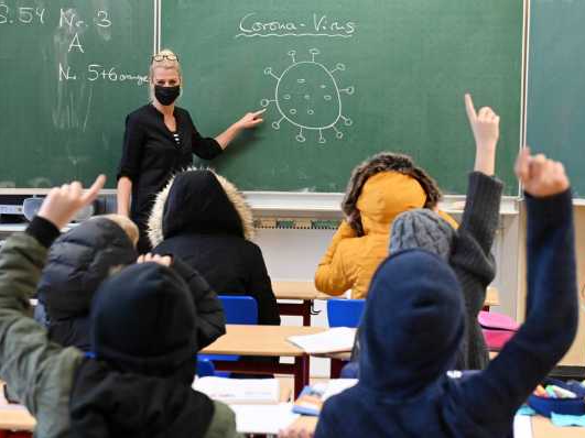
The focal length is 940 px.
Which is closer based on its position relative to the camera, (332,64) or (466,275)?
(466,275)

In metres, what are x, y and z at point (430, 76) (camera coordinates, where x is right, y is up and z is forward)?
(0.77, 0.80, 5.28)

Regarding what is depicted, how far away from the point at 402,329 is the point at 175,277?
44 centimetres

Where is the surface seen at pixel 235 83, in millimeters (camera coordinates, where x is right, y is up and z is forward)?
(-328, 779, 5399)

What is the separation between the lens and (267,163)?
540 cm

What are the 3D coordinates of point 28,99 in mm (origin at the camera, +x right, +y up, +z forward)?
(-1558, 704, 5542)

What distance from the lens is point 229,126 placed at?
17.8ft

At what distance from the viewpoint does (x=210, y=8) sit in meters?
5.38

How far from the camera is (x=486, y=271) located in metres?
2.45

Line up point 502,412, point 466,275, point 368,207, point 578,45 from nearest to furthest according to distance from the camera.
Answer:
point 502,412
point 466,275
point 368,207
point 578,45

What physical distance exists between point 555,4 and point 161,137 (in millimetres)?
2273

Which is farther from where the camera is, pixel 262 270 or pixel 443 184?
pixel 443 184

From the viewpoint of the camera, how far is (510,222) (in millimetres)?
5518

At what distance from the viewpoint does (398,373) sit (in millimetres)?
1613

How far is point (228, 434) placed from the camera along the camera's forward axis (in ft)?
6.01

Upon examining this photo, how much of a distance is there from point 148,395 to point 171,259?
0.87 meters

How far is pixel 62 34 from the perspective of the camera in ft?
18.0

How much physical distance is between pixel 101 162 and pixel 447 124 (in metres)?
2.01

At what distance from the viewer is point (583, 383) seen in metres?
2.62

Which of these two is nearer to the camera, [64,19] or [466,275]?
[466,275]

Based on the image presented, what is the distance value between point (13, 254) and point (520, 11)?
4.03m

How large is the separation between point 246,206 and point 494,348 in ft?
3.82

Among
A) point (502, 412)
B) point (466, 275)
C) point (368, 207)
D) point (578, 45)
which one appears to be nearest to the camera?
point (502, 412)
